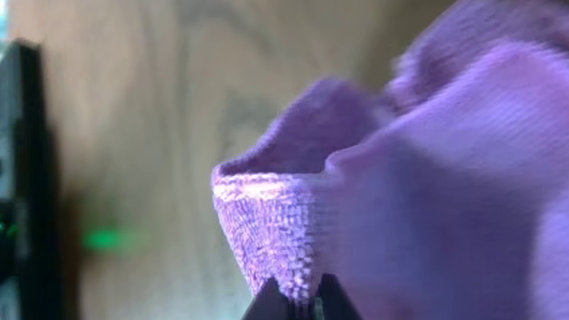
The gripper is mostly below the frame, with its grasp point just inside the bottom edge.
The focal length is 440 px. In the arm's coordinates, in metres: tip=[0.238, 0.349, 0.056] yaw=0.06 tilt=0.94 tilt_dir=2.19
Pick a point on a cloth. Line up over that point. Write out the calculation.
Cloth: at (501, 192)
Going straight down, the gripper lands at: (373, 306)
Error right in the image ≈ 0.037 m
Error up in the image ≈ 0.030 m
Image right, in the arm's axes = (cos(yaw), sin(yaw)) = (cos(0.06), sin(0.06)) = (0.998, 0.060)
Image up, in the arm's axes = (-sin(yaw), cos(yaw)) = (-0.060, 0.998)
Move = error right × image right + error up × image up = 0.037 × (0.998, 0.060) + 0.030 × (-0.060, 0.998) = (0.035, 0.032) m
New position = tip + move = (0.238, 0.349) + (0.035, 0.032) = (0.273, 0.381) m
Length of the move = √(0.035² + 0.032²) = 0.047 m
Lined up to begin with (within 0.02 m)? 0.047 ≥ 0.02, so no
